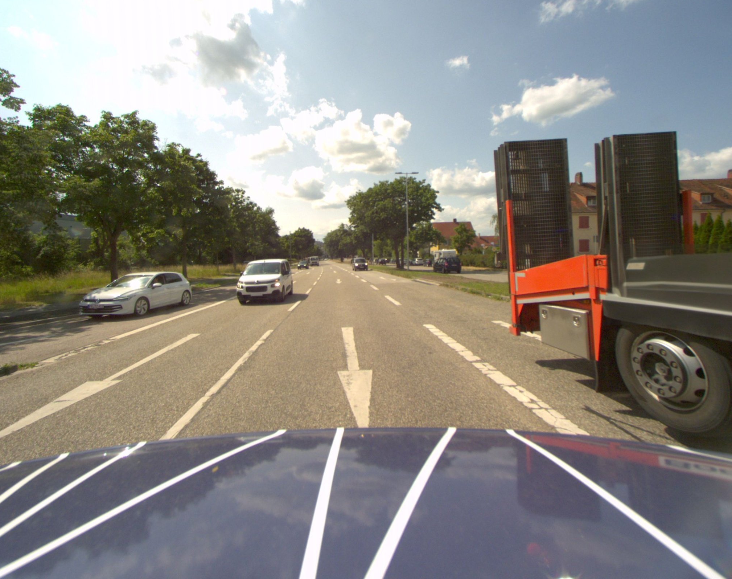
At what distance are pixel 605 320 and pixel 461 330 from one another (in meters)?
4.41

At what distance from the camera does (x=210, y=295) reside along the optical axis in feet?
59.8

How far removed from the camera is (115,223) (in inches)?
808

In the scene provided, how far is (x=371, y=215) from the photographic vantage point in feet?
117

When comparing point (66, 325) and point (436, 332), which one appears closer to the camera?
point (436, 332)

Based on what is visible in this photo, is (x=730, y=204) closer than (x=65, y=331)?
No

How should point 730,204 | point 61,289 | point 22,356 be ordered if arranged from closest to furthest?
point 22,356
point 61,289
point 730,204

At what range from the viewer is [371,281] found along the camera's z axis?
2369cm

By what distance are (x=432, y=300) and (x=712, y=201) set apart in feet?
158

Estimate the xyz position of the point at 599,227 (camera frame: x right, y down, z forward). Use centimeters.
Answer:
(349, -96, 522)

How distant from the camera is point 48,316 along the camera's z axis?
1084cm

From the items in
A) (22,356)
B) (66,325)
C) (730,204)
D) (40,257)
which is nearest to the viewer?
(22,356)

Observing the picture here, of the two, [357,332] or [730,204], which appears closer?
[357,332]

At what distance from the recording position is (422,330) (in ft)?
25.7

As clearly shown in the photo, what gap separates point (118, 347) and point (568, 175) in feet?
29.0

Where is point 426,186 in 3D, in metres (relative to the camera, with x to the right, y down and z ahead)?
(6.56, -11.40, 36.25)

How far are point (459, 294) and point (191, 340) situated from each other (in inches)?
415

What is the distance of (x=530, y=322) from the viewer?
190 inches

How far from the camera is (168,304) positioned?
11674 millimetres

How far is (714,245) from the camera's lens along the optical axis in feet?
69.2

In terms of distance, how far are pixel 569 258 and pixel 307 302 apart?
10.3 meters

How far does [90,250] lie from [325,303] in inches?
1754

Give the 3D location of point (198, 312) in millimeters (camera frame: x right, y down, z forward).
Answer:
(-6153, 842, 11701)
